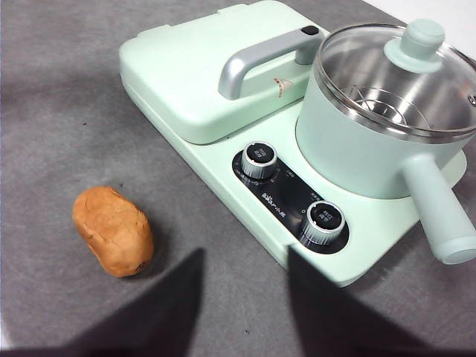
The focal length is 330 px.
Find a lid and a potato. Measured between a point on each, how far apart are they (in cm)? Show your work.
Lid: pixel (405, 85), depth ≈ 28.2 cm
Potato: pixel (114, 228), depth ≈ 28.6 cm
Offset across the image ≈ 27.3 cm
Depth offset = 28.6 − 28.2 = 0.4 cm
Distance = √(offset across the image² + depth offset²) = √(27.3² + 0.4²) = 27.3 cm
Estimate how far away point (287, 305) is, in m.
0.305
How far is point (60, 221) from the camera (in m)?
0.334
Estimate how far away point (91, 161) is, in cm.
38.3
